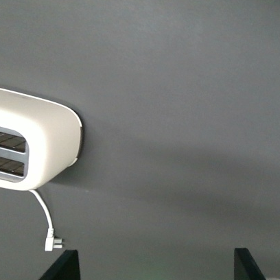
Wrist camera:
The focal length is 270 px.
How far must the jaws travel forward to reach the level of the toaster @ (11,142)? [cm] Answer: The toaster @ (11,142) lies ahead of the gripper tips, along the gripper axis, by 28.6 cm.
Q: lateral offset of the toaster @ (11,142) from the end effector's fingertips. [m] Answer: The left-right offset of the toaster @ (11,142) with respect to the end effector is 0.264 m to the left.
